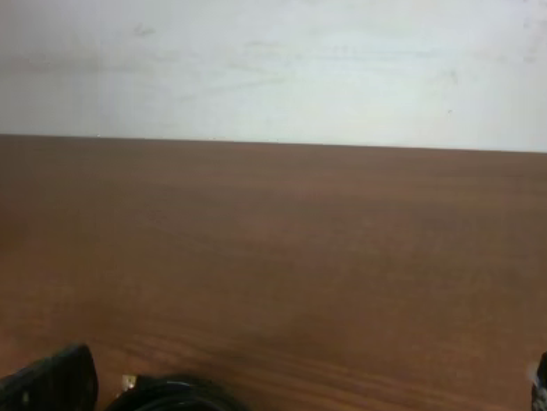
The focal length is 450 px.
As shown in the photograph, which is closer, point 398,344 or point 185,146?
point 398,344

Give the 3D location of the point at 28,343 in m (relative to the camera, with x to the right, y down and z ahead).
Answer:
(-0.197, 0.111, 0.385)

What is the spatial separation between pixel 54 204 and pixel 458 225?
50.4 centimetres

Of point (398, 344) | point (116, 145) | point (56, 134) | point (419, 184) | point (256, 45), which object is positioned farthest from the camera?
point (56, 134)

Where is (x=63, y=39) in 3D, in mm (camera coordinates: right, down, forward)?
(-342, -272, 775)

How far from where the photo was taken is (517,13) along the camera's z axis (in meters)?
0.482

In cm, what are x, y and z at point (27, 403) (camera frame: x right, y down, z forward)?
(-4.0, 3.2, 7.7)

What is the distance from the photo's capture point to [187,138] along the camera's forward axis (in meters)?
0.769

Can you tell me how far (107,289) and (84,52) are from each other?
49.6 centimetres

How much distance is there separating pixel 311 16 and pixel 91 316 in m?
0.437

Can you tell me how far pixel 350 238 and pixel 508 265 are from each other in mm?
147

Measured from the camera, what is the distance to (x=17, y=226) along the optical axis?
1.895 feet

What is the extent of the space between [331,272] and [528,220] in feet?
0.668

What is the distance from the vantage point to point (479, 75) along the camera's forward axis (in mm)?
530

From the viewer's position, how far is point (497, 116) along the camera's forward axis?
54.3 cm

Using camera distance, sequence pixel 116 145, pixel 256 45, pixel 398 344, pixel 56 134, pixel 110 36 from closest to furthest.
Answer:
pixel 398 344
pixel 256 45
pixel 110 36
pixel 116 145
pixel 56 134

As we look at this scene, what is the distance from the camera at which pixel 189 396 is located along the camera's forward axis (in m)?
0.284

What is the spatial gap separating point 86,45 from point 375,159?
50.7cm

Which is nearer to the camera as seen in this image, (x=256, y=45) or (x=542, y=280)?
(x=542, y=280)

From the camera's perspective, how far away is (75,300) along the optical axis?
1.397 ft

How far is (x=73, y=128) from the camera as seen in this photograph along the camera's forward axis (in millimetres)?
869

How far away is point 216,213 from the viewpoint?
0.530m
